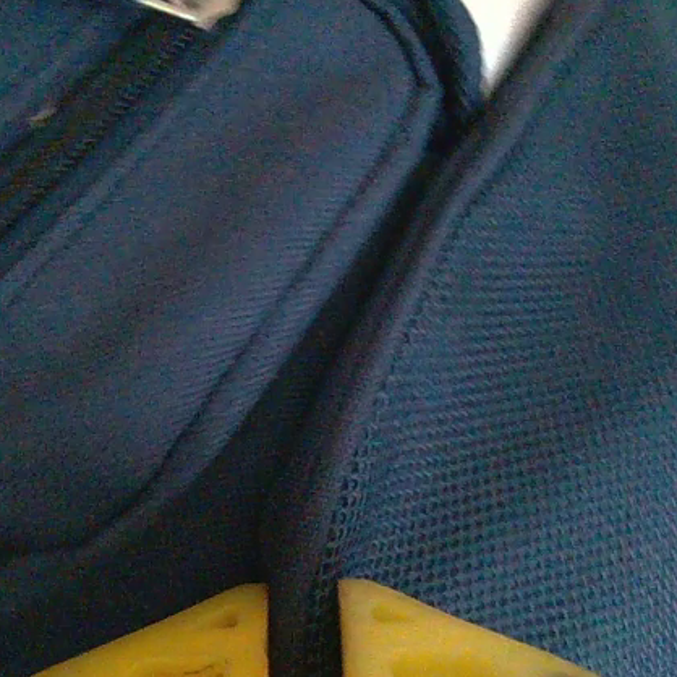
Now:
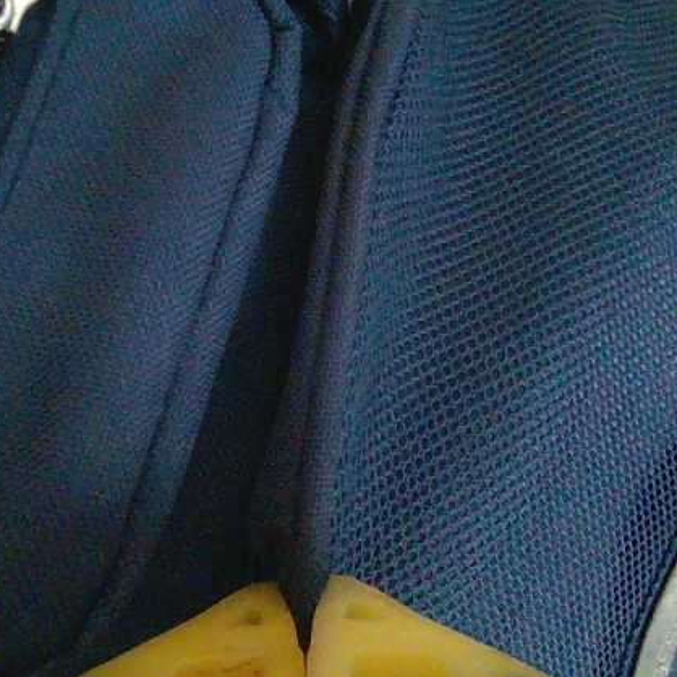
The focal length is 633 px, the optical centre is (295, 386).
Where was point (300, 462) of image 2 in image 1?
moved
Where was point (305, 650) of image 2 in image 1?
on the gripper
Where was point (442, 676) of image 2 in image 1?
on the gripper
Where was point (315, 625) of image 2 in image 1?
on the gripper
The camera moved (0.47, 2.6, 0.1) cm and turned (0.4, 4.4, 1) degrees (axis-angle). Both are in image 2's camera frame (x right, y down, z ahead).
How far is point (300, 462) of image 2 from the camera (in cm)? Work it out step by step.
Match in image 1: it moved, so can't triangulate
Depth ≈ 8.8 cm
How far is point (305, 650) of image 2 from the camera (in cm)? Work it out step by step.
Match in image 1: it moves with the camera, so can't triangulate
Depth ≈ 7.3 cm
